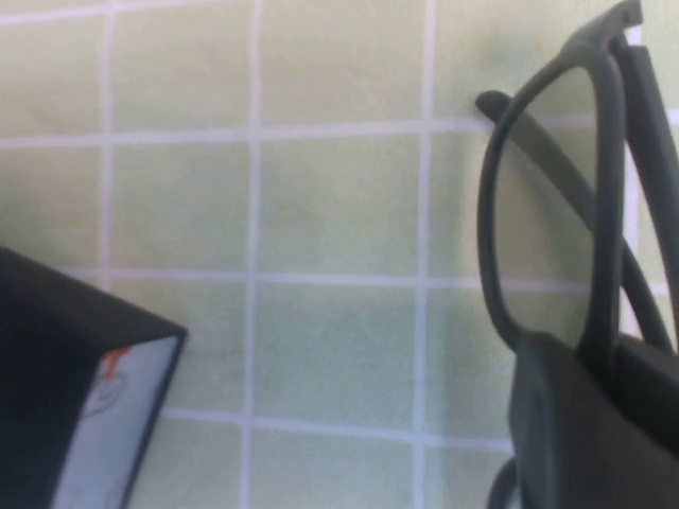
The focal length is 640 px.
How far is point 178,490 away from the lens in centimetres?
18.9

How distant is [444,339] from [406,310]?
1.2cm

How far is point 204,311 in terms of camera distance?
188 mm

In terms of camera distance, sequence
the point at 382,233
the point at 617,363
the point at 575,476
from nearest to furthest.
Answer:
the point at 575,476 < the point at 617,363 < the point at 382,233

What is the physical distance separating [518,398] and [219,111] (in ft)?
0.40

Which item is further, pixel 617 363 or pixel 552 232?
pixel 552 232

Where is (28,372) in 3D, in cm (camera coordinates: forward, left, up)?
(15.9, 7.6, -2.6)

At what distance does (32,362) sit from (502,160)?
4.99 inches

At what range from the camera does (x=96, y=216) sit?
201 millimetres

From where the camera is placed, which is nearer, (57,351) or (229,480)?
(57,351)

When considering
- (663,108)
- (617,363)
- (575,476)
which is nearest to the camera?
(575,476)

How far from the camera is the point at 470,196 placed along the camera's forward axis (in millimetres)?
166

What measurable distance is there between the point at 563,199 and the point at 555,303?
2.6 centimetres

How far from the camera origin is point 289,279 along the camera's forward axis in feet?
0.59

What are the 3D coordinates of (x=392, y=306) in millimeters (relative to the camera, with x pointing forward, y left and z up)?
(171, -15, -10)

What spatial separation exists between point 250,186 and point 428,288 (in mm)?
59

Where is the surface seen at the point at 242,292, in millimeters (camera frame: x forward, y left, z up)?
(184, 27, -7)

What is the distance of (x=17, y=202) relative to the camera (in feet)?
0.69

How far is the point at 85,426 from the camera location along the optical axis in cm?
15.6

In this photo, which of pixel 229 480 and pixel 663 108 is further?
pixel 229 480

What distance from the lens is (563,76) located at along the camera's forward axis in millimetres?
159

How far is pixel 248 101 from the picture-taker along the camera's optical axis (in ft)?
0.61

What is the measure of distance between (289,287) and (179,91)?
6.8cm
